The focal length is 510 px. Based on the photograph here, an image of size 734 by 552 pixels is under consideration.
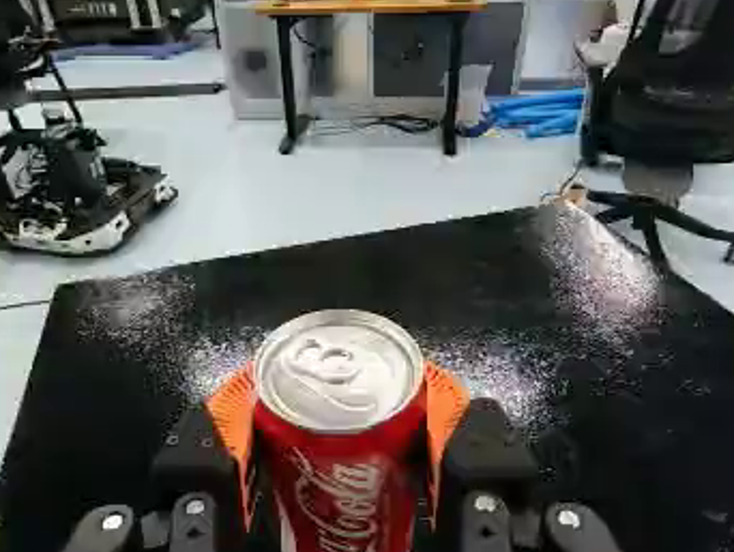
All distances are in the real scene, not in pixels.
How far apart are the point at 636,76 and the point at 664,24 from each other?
14.9 centimetres

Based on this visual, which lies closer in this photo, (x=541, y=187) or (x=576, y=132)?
(x=541, y=187)

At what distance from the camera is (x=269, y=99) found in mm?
3181

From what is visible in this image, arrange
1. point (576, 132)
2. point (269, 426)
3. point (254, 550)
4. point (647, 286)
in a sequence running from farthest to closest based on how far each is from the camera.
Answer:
1. point (576, 132)
2. point (647, 286)
3. point (254, 550)
4. point (269, 426)

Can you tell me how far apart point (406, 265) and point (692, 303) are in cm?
20.3

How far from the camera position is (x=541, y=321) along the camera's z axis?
1.172 ft

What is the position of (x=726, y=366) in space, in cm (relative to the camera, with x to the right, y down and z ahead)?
(21.8, 5.5, 32.3)

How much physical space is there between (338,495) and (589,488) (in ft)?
0.508

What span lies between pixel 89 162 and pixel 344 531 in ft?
7.008

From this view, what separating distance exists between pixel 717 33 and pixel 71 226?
2.138 m

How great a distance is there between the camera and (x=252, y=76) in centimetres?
311.9

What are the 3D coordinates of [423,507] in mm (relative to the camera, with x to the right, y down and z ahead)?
(27, 110, 242)

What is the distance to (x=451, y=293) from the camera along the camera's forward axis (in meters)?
0.385

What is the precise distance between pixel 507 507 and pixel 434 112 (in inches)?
123.52

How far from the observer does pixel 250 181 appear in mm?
2473

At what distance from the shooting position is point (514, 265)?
0.416 metres

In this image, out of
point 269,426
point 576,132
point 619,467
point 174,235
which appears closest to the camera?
point 269,426

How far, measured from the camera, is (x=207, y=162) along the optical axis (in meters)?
2.684

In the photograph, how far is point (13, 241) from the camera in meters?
1.880

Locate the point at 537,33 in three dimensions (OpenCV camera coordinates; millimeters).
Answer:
(929, -1327, 2930)

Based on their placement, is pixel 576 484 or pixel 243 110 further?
pixel 243 110

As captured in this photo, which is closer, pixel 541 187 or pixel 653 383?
pixel 653 383

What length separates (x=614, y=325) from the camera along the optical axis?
0.353 meters
